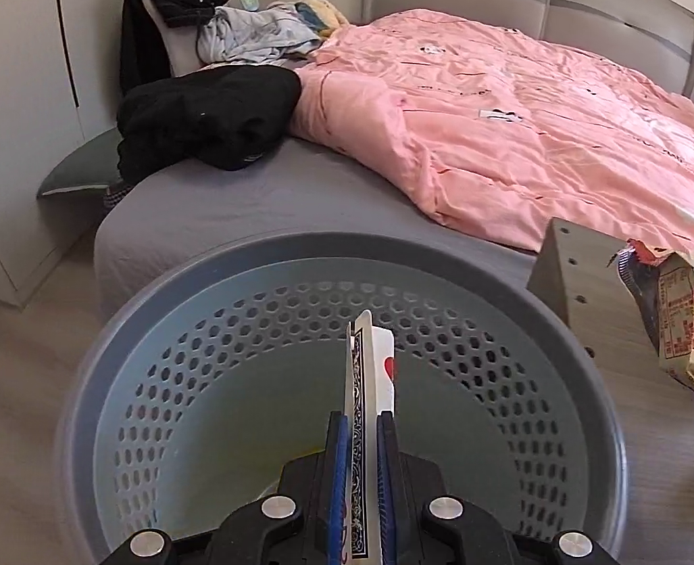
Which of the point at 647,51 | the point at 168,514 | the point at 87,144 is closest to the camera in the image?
the point at 168,514

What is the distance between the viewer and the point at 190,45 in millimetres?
1259

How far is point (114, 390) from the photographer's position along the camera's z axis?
18.2 centimetres

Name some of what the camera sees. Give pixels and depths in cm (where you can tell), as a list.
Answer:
- wrapper (687,323)
- playing card (365,370): 13.5 cm
- grey perforated bin (594,383): 17.6 cm

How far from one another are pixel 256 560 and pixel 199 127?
63.3 centimetres

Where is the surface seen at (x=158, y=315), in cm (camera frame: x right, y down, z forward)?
(-10.5, 1.6, 21.5)

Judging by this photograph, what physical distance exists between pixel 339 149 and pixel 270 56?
88.3 cm

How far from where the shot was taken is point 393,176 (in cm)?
58.2

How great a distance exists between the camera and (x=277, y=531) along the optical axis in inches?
2.64

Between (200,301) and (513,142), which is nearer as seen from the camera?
(200,301)

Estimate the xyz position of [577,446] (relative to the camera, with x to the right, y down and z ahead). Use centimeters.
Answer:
(11.5, 7.9, 17.2)

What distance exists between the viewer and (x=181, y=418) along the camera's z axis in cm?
24.8

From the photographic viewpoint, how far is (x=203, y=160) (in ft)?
2.17

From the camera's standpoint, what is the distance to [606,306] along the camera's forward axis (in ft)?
0.84

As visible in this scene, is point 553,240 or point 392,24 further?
point 392,24

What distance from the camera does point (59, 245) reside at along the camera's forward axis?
1199 millimetres

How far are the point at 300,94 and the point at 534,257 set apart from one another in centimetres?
48.8

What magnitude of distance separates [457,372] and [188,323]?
18.3 cm
